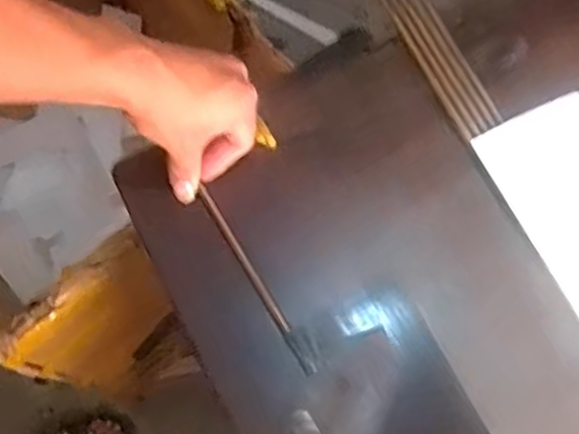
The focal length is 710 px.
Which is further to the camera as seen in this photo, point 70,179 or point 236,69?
point 70,179

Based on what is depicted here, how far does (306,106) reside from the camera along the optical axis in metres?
0.558

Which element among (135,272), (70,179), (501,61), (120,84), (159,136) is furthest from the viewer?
(70,179)

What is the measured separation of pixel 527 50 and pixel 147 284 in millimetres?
461

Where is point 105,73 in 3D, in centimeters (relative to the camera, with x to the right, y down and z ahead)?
(-10.5, -8.2, 40.7)

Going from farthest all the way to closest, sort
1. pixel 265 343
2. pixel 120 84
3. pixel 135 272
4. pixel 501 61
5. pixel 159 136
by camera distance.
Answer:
pixel 135 272 > pixel 501 61 > pixel 265 343 > pixel 159 136 > pixel 120 84

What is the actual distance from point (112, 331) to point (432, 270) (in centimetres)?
45.9

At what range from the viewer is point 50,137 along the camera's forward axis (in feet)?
3.812

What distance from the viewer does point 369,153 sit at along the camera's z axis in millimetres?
546

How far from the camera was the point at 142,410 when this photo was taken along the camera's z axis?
1.278m

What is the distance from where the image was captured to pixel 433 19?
22.14 inches

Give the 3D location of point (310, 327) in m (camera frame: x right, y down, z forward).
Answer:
(0.015, 0.079, 0.511)

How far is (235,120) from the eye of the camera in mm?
484

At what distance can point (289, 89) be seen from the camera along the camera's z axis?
56.2 cm

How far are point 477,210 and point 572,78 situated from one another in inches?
5.78

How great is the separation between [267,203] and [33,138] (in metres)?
0.742

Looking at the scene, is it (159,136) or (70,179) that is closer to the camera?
(159,136)

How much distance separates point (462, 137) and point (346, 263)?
0.436 feet

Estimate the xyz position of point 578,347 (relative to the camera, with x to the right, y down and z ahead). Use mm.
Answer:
(196, 88, 481)

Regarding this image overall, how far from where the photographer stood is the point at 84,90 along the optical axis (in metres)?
0.407

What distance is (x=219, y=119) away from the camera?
47.0 cm

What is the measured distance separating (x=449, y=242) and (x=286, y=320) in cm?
13.1

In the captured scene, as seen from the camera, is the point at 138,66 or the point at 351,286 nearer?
the point at 138,66
